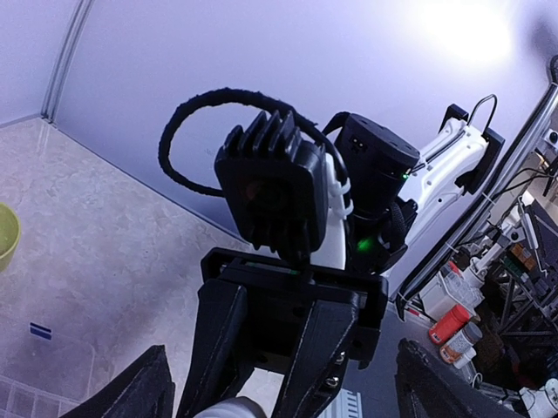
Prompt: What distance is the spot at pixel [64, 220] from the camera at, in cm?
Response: The range from the camera to the spot at pixel [64, 220] is 39.3 cm.

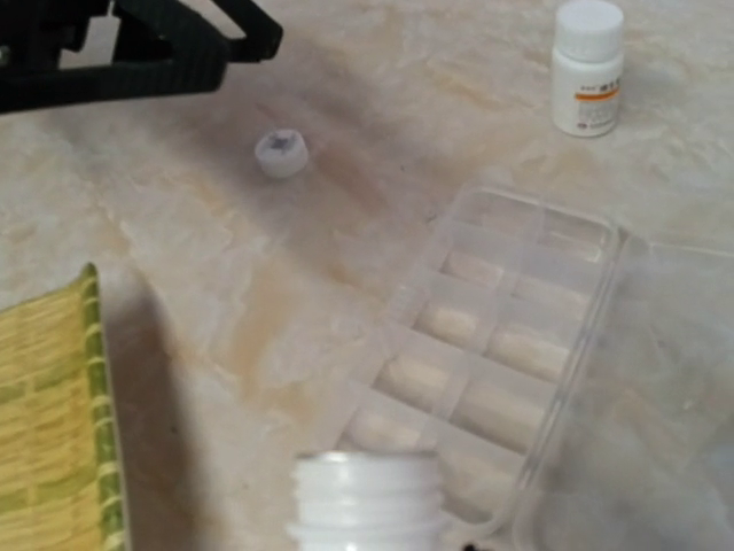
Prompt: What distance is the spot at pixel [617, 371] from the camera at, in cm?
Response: The range from the camera to the spot at pixel [617, 371] is 19.3 cm.

